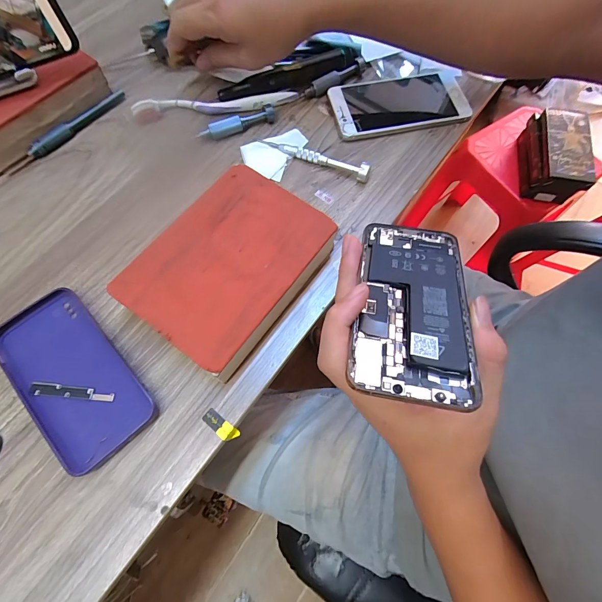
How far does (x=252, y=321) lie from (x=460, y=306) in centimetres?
14.3

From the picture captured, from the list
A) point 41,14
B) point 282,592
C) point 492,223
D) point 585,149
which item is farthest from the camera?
point 492,223

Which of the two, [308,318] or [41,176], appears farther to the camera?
[41,176]

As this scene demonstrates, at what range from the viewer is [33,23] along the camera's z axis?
11.57 inches

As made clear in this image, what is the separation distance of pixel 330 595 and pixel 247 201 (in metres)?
0.502

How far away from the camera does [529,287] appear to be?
1.108m

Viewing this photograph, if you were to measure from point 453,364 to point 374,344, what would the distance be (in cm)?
4.3

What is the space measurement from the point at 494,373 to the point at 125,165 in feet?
1.246

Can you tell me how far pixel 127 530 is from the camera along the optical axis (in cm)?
23.4

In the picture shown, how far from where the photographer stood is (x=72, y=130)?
1.155 feet

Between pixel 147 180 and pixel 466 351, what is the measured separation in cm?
33.3

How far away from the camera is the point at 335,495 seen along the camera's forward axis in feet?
1.205

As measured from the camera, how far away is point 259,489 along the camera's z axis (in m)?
0.402

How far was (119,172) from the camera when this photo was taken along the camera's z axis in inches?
13.44

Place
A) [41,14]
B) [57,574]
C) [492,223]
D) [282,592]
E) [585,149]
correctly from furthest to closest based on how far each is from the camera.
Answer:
[492,223], [282,592], [585,149], [41,14], [57,574]

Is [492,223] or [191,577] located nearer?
[191,577]

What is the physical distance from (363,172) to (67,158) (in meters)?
0.312

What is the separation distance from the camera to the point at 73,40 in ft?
1.019

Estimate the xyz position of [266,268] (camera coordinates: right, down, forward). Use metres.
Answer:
(-0.028, -0.026, 0.264)

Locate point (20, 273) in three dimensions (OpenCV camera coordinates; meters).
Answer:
(-0.254, -0.025, 0.299)

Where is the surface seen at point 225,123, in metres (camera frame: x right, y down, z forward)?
(-0.079, -0.187, 0.347)

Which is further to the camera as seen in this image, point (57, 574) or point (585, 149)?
point (585, 149)

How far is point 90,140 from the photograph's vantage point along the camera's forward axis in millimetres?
357
